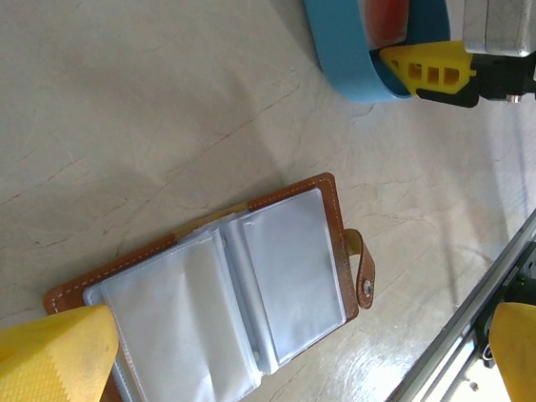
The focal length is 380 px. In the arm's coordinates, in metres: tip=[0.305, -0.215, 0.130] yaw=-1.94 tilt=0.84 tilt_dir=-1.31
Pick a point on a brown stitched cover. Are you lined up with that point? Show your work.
Brown stitched cover: at (64, 297)
Going straight down, the gripper lands at: (151, 262)
Gap right in the picture: about -0.033 m
Gap up in the picture: about -0.011 m
Picture right, in the arm's axes = (cos(yaw), sin(yaw)) = (cos(-1.94), sin(-1.94)) = (-0.361, -0.933)
Picture up, in the arm's axes = (-sin(yaw), cos(yaw)) = (0.933, -0.361)
Move = gap right * picture right + gap up * picture up = -0.033 * (-0.361, -0.933) + (-0.011) * (0.933, -0.361) = (0.002, 0.035) m
Target = tip + move = (0.305, -0.215) + (0.002, 0.035) = (0.307, -0.180) m
Length of the move = sqrt(0.002^2 + 0.035^2) = 0.035 m
Lined up (within 0.02 m)? 0.035 >= 0.02, so no
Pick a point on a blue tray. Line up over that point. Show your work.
Blue tray: at (354, 69)
Going straight down, the gripper lands at: (151, 262)
Gap right in the picture: about 0.109 m
Gap up in the picture: about 0.102 m
Picture right, in the arm's axes = (cos(yaw), sin(yaw)) = (cos(-1.94), sin(-1.94)) = (-0.361, -0.933)
Picture up, in the arm's axes = (-sin(yaw), cos(yaw)) = (0.933, -0.361)
Move = gap right * picture right + gap up * picture up = 0.109 * (-0.361, -0.933) + 0.102 * (0.933, -0.361) = (0.056, -0.139) m
Target = tip + move = (0.305, -0.215) + (0.056, -0.139) = (0.361, -0.354) m
Length of the move = sqrt(0.056^2 + (-0.139)^2) = 0.150 m
Already lined up (within 0.02 m)? 0.150 >= 0.02, so no
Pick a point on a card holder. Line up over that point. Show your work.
Card holder: at (242, 288)
Going straight down, the gripper lands at: (151, 262)
Gap right in the picture: about 0.049 m
Gap up in the picture: about -0.021 m
Picture right, in the arm's axes = (cos(yaw), sin(yaw)) = (cos(-1.94), sin(-1.94)) = (-0.361, -0.933)
Picture up, in the arm's axes = (-sin(yaw), cos(yaw)) = (0.933, -0.361)
Move = gap right * picture right + gap up * picture up = 0.049 * (-0.361, -0.933) + (-0.021) * (0.933, -0.361) = (-0.037, -0.038) m
Target = tip + move = (0.305, -0.215) + (-0.037, -0.038) = (0.268, -0.253) m
Length of the move = sqrt((-0.037)^2 + (-0.038)^2) = 0.053 m
Already lined up (within 0.02 m)? 0.053 >= 0.02, so no
